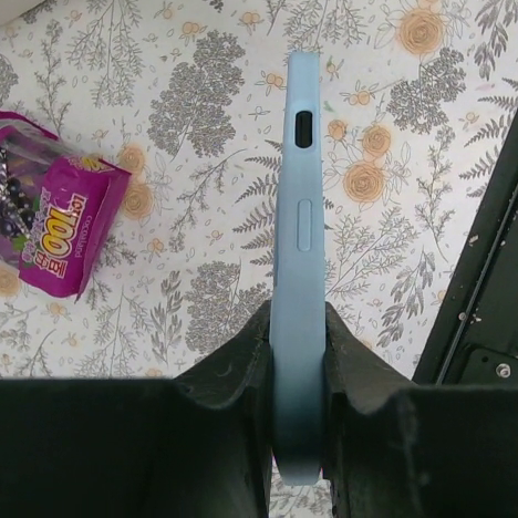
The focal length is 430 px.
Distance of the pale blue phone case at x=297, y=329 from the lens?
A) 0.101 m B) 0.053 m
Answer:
A
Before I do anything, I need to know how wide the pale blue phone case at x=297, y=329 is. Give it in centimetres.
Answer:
1.2 cm
